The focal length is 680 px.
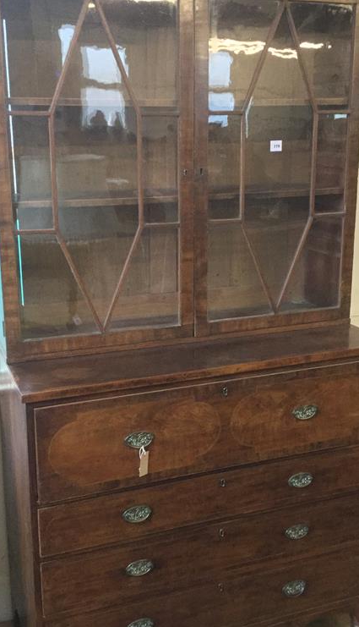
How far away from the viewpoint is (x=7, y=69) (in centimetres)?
154

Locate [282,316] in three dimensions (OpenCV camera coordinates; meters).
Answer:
(0.29, 0.01, 1.91)

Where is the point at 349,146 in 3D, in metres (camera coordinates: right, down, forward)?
(0.47, -0.46, 1.87)

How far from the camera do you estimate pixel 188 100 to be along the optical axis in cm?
167

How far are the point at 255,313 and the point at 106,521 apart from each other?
687 millimetres

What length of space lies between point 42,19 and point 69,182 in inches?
14.8

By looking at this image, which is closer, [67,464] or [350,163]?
[67,464]

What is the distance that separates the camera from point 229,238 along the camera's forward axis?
183 cm

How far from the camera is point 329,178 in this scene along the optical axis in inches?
74.7

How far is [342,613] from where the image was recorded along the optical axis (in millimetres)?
2134

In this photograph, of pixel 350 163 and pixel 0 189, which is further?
pixel 350 163

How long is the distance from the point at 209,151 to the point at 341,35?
1.60ft

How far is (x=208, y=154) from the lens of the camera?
5.70 feet

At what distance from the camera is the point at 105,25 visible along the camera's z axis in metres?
1.58

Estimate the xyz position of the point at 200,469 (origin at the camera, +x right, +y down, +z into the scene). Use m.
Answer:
(0.05, 0.39, 1.70)

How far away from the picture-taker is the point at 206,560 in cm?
177

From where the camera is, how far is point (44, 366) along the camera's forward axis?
5.39 feet

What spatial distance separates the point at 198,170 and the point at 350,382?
686 millimetres

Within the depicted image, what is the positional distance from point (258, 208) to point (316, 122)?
0.28m

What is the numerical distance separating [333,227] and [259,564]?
3.14ft
